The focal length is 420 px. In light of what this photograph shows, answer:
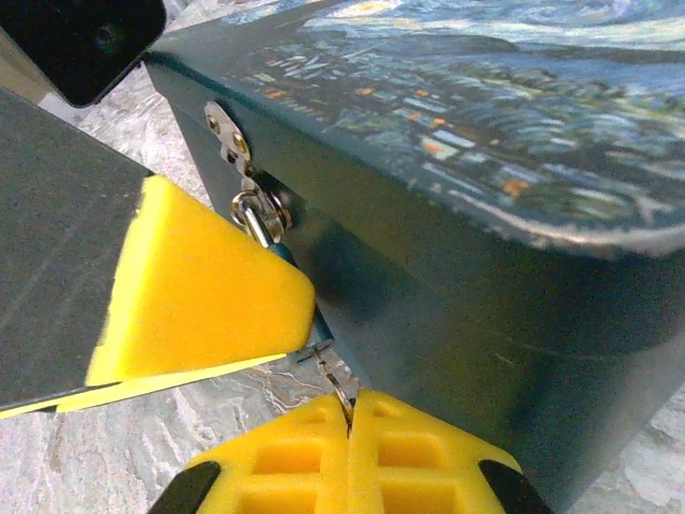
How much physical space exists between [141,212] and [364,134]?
0.119 feet

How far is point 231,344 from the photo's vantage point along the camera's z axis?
7.4 centimetres

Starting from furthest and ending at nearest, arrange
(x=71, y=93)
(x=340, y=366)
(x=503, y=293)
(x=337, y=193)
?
(x=340, y=366)
(x=71, y=93)
(x=337, y=193)
(x=503, y=293)

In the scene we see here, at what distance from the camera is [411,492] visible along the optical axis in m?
0.059

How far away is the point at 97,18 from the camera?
10.0cm

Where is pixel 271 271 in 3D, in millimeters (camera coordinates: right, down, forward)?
(-14, 3, 82)

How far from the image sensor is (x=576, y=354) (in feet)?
0.169

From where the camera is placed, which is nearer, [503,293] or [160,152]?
[503,293]

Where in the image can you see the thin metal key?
[341,396]

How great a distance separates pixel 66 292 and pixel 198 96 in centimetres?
7.2

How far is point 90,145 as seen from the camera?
0.199ft

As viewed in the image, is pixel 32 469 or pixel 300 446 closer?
pixel 300 446

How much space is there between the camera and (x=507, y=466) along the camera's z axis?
62 millimetres

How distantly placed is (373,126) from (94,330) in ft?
0.165

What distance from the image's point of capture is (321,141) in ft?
0.218

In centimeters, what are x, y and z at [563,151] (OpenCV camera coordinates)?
(2.7, -1.3, 5.2)

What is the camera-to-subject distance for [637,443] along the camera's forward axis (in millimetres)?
116

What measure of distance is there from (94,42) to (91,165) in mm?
59
